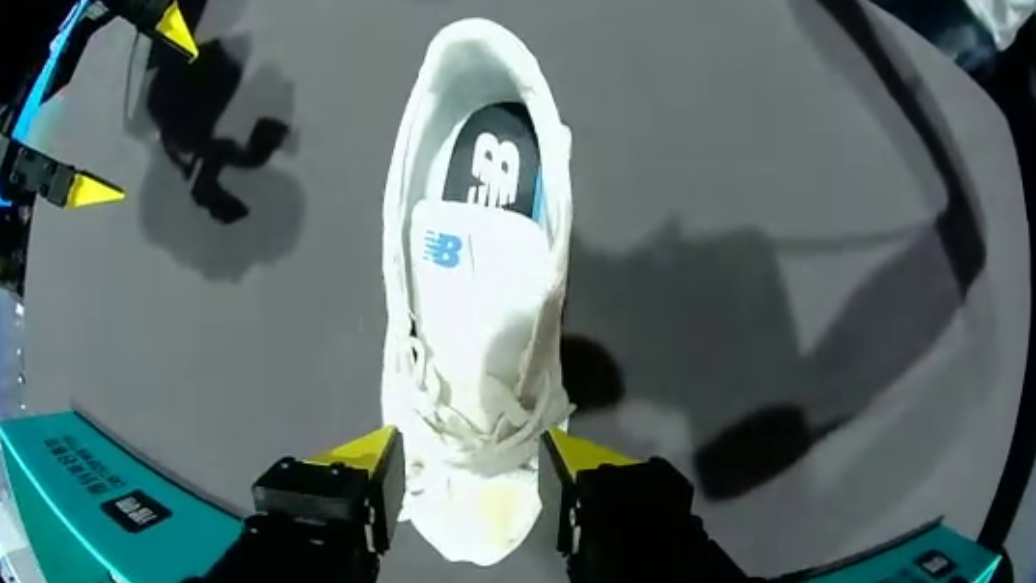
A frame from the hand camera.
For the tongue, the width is 2.1 inches.
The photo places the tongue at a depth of 7.1 inches.
